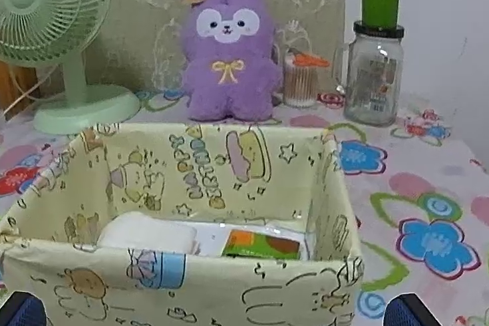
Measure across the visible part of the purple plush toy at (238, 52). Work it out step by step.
Physical span ≈ 12.6 cm
Opposite edges: (184, 54), (272, 51)
Span in pixels = √((272 − 184)² + (54 − 51)²) = 88 px
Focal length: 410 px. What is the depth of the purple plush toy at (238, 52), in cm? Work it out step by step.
Depth = focal length × physical span ÷ span in pixels = 410 × 12.6 ÷ 88 = 58.7 cm
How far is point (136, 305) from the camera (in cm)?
20.3
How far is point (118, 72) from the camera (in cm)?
70.4
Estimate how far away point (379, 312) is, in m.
0.267
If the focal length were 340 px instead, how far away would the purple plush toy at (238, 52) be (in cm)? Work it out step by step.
Depth = focal length × physical span ÷ span in pixels = 340 × 12.6 ÷ 88 = 48.7 cm
